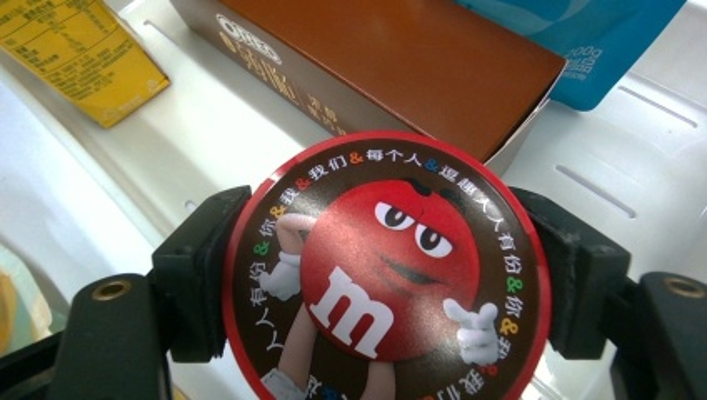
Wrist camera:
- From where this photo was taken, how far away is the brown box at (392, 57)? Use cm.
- 12 cm
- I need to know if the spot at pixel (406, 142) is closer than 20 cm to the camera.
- yes
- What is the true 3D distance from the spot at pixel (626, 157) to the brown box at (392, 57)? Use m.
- 0.12 m
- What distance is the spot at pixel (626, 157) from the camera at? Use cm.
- 16 cm
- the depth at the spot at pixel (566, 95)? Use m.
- 0.16 m
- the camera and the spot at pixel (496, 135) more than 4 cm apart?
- yes
